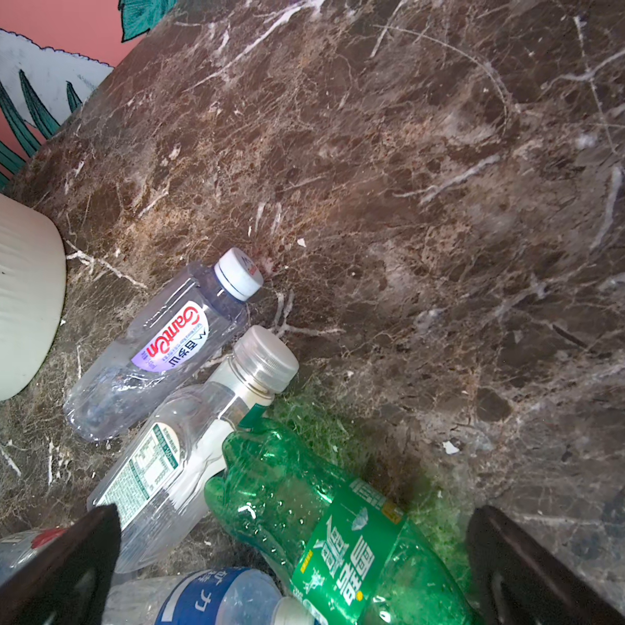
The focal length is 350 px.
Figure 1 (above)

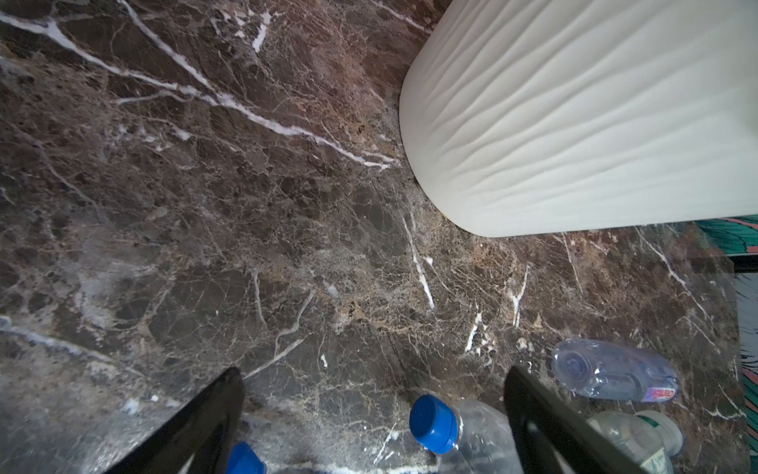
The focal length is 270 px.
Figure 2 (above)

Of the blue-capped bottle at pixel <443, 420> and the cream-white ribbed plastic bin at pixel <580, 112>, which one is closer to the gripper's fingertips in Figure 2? blue-capped bottle
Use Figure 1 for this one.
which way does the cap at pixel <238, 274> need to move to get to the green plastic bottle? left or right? right
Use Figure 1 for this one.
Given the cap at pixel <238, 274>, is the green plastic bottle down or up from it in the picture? down
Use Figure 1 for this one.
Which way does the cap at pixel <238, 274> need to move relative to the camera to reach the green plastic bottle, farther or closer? closer
